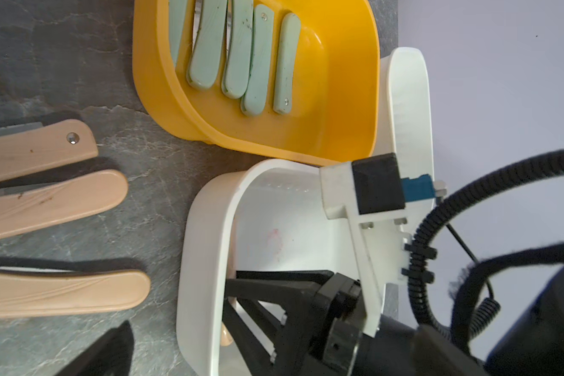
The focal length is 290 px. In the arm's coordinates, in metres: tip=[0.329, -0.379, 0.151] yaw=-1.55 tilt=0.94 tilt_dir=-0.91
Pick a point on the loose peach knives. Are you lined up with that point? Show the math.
Loose peach knives: pixel (36, 295)
Going straight down, the gripper lands at: (118, 273)
Error right in the picture ≈ -0.040 m
Error up in the picture ≈ -0.002 m
Picture right, in the arm's axes = (cos(yaw), sin(yaw)) = (cos(-1.55), sin(-1.55)) = (0.021, -1.000)
Picture up, in the arm's axes = (-sin(yaw), cos(yaw)) = (1.000, 0.021)
Move = error right · picture right + error up · picture up = -0.040 · (0.021, -1.000) + (-0.002) · (1.000, 0.021) = (-0.003, 0.040) m
Target = tip + move = (0.329, -0.379) + (-0.003, 0.040) = (0.326, -0.339) m
Distance to move = √((-0.003)² + 0.040²) = 0.040 m
Lined up (within 0.02 m)? 0.040 ≥ 0.02, so no
